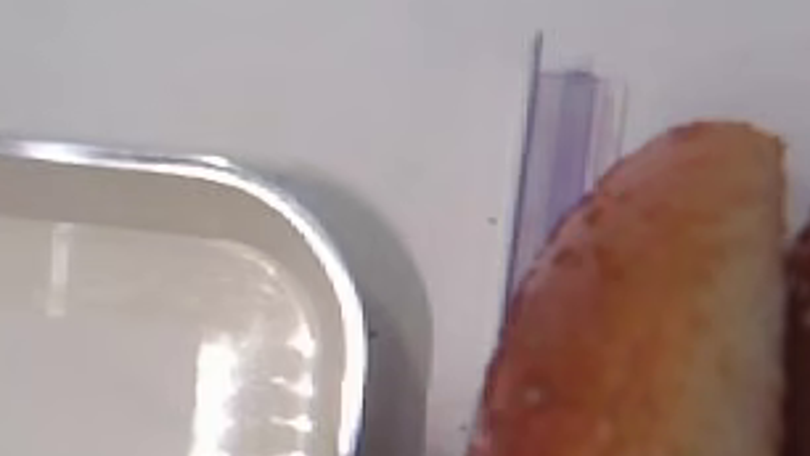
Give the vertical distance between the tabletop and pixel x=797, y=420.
7.5cm
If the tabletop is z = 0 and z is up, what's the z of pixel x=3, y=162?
1.8cm
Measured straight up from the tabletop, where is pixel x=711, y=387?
10.5cm
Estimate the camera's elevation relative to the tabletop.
21.4cm
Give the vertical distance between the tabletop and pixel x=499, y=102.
0.0cm
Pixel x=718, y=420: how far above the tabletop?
10.6cm
